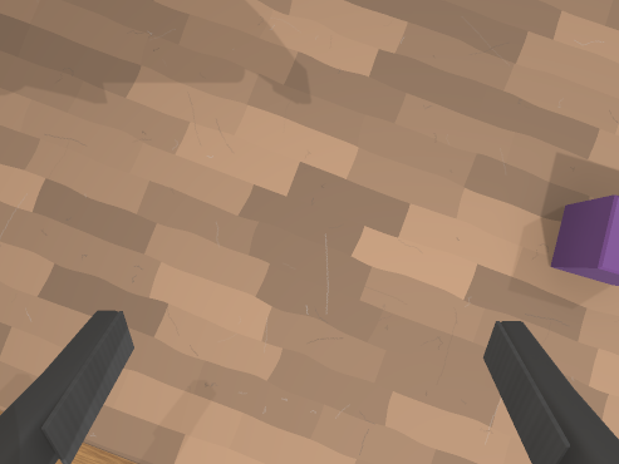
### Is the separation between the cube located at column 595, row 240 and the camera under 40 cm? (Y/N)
Y

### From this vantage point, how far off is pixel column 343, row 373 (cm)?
24.0

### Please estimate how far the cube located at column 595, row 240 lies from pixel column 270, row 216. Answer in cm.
19.0

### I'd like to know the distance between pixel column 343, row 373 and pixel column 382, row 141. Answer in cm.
15.3

